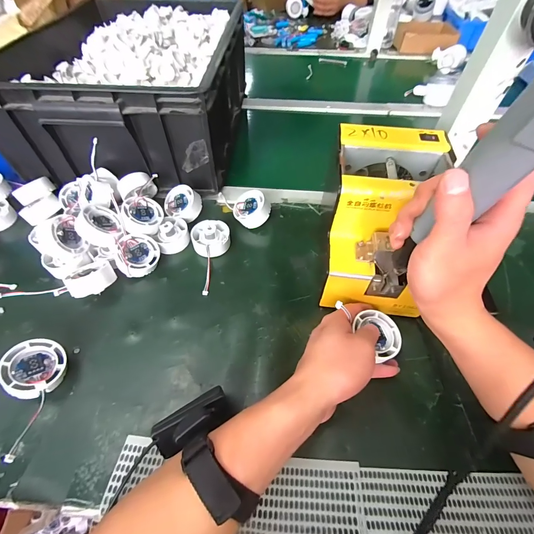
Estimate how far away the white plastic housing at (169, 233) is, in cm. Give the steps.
Opposite edges: (170, 216), (170, 255)
Physical span ~ 5.6 cm
Span in pixels = 255 - 216 = 39 px
Focal length ~ 290 px
Distance from the camera = focal length * physical span / span in pixels = 290 * 5.6 / 39 = 41.6 cm
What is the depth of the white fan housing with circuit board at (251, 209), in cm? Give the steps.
Opposite edges: (234, 217), (264, 195)
Physical span ~ 5.7 cm
Span in pixels = sqrt((264 - 234)**2 + (217 - 195)**2) = 37 px
Distance from the camera = focal length * physical span / span in pixels = 290 * 5.7 / 37 = 44.7 cm
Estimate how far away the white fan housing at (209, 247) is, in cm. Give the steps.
Opposite edges: (194, 225), (208, 293)
Physical span ~ 9.9 cm
Span in pixels = sqrt((208 - 194)**2 + (293 - 225)**2) = 69 px
Distance from the camera = focal length * physical span / span in pixels = 290 * 9.9 / 69 = 41.6 cm
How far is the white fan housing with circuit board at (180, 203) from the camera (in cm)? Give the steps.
Opposite edges: (186, 184), (186, 222)
Physical span ~ 5.9 cm
Span in pixels = 222 - 184 = 38 px
Distance from the camera = focal length * physical span / span in pixels = 290 * 5.9 / 38 = 45.0 cm
